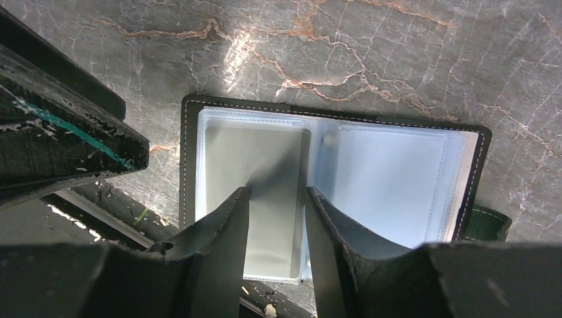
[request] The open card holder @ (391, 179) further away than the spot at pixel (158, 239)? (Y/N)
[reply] N
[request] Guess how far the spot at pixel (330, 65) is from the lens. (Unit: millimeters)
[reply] 142 mm
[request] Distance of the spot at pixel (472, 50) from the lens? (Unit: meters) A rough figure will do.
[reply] 0.13 m
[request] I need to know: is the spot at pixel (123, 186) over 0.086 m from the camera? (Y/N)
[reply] Y
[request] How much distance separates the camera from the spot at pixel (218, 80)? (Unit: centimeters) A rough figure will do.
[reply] 15 cm
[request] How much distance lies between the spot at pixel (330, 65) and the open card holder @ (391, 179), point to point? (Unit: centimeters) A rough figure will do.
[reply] 7 cm
